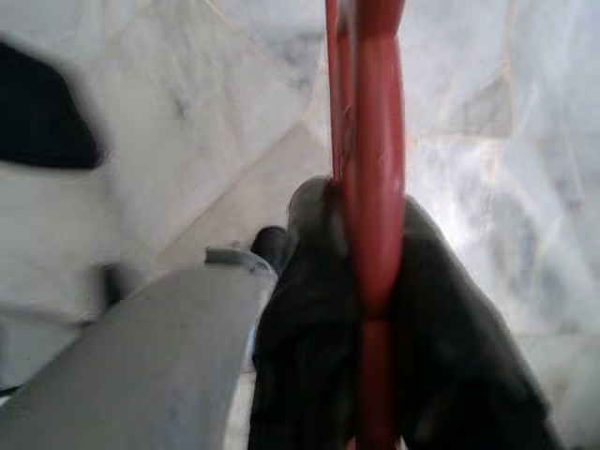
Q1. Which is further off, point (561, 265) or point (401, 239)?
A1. point (561, 265)

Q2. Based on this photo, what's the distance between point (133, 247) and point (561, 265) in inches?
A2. 29.5

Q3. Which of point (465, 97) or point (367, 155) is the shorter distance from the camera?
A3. point (367, 155)

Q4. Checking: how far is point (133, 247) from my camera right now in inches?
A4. 25.7

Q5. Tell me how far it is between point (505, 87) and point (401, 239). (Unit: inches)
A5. 27.5

